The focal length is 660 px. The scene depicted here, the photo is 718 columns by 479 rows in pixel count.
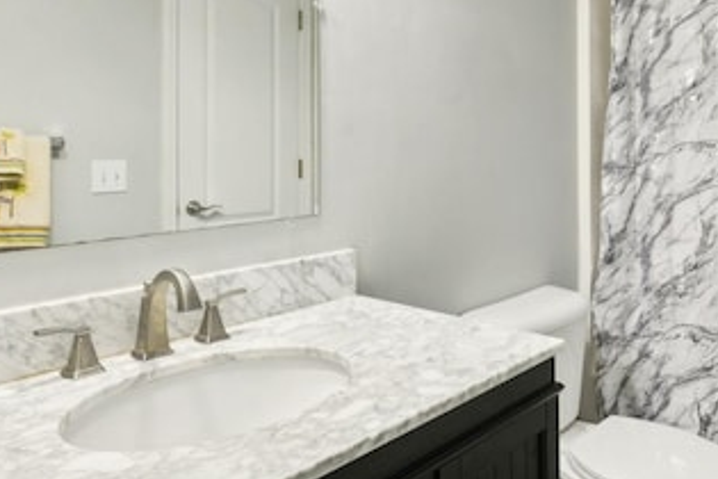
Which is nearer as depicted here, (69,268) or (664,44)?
(69,268)

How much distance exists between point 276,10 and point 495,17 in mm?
741

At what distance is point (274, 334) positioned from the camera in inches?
50.1

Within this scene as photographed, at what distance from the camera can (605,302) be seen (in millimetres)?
2167

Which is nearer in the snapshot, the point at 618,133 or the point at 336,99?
the point at 336,99

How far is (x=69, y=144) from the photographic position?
1154 mm

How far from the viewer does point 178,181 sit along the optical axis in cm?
128

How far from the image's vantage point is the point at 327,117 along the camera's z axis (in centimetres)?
147

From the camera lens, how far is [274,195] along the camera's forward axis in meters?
1.41

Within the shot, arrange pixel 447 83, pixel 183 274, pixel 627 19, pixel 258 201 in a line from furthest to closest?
pixel 627 19
pixel 447 83
pixel 258 201
pixel 183 274

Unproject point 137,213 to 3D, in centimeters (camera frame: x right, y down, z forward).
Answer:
(-37, -5, 124)

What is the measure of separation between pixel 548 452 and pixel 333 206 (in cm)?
68

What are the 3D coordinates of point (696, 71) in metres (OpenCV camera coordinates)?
(1.05, -0.52, 1.86)

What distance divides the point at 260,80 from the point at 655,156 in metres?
1.31

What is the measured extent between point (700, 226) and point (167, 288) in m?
1.54

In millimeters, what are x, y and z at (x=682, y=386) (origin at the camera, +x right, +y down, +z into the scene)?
(1031, 469, 2018)

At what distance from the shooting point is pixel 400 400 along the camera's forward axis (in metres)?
0.94

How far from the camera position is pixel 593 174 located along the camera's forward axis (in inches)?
85.8

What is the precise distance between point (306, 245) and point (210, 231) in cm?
22

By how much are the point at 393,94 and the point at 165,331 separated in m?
0.75

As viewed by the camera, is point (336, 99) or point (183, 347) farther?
point (336, 99)

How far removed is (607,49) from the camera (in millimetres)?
2144

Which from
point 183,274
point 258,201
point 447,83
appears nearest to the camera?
point 183,274
